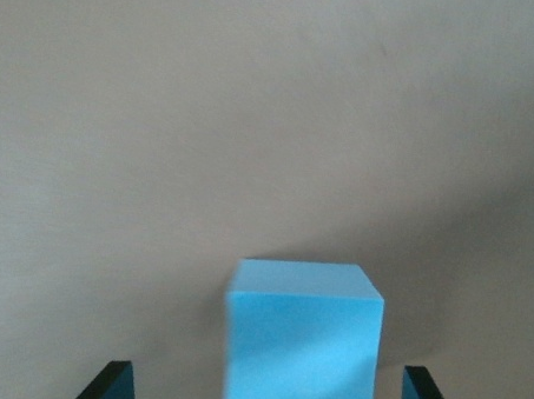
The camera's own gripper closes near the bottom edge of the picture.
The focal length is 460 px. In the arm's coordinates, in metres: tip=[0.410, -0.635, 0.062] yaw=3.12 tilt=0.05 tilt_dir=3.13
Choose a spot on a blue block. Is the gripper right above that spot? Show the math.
Blue block: at (301, 356)
Where the gripper would land: (268, 388)
Offset right in the image ≈ 0.012 m
Offset up in the image ≈ 0.012 m
Image right, in the arm's axes = (cos(yaw), sin(yaw)) = (cos(3.12), sin(3.12)) = (-1.000, 0.022)
Image up, in the arm's axes = (-sin(yaw), cos(yaw)) = (-0.022, -1.000)
Move = offset right × image right + offset up × image up = 0.012 × (-1.000, 0.022) + 0.012 × (-0.022, -1.000) = (-0.012, -0.012) m
Target = tip + move = (0.410, -0.635) + (-0.012, -0.012) = (0.398, -0.647) m
Length of the move = √((-0.012)² + (-0.012)²) = 0.017 m
Lined up (within 0.02 m)? 0.017 < 0.02, so yes
